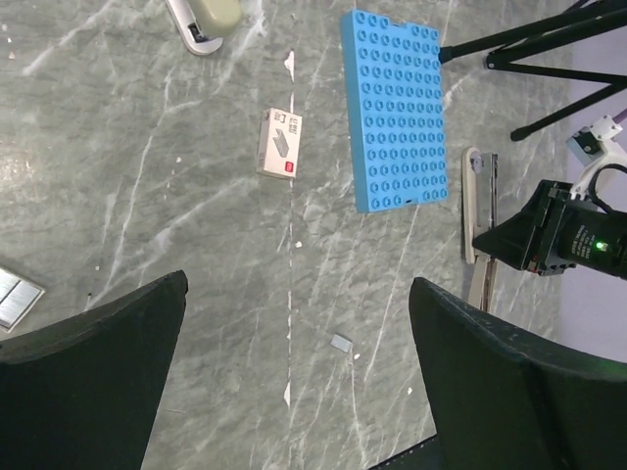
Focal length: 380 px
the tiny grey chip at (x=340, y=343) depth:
39 cm
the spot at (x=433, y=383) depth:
12 cm
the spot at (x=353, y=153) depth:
38 cm
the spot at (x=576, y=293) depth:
71 cm
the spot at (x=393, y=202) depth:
40 cm
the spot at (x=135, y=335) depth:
11 cm
